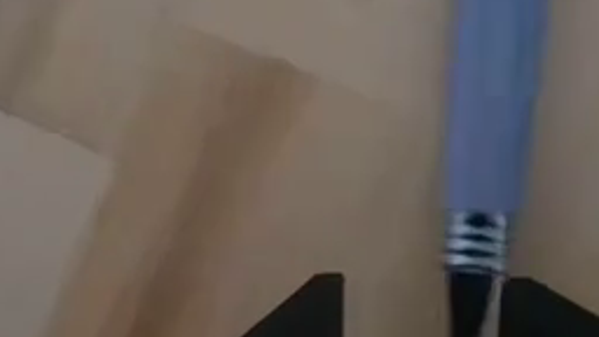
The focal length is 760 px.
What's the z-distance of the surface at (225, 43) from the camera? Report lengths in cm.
approx. 13.1 centimeters

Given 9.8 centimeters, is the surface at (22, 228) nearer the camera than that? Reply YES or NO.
NO

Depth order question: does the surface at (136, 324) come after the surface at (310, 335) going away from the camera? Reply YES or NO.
YES

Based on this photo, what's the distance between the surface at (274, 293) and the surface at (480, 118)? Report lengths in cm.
approx. 4.4 centimeters

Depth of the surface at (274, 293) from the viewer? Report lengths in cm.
approx. 12.5 centimeters

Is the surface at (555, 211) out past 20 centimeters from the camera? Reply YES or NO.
NO

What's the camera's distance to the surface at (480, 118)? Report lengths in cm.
approx. 11.9 centimeters

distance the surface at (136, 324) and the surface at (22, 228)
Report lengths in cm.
approx. 2.6 centimeters

